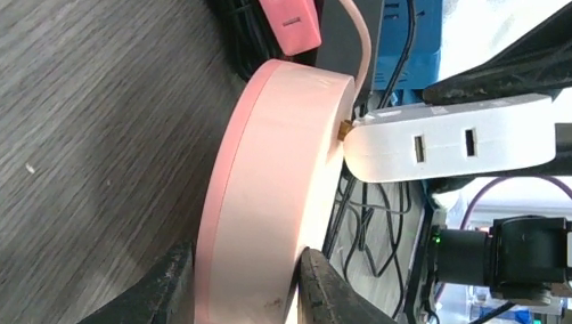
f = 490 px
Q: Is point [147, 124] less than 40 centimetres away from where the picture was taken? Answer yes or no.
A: yes
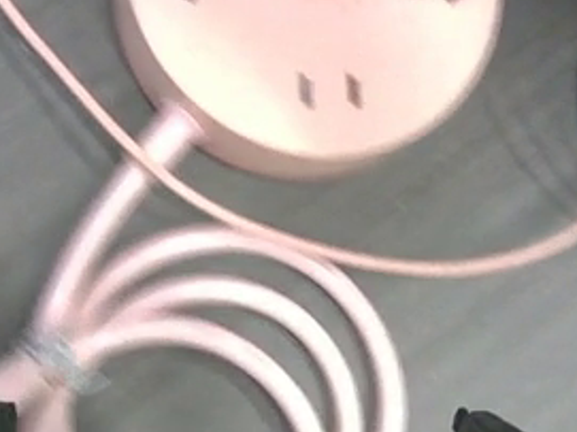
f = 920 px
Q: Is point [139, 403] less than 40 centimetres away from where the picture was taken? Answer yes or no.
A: yes
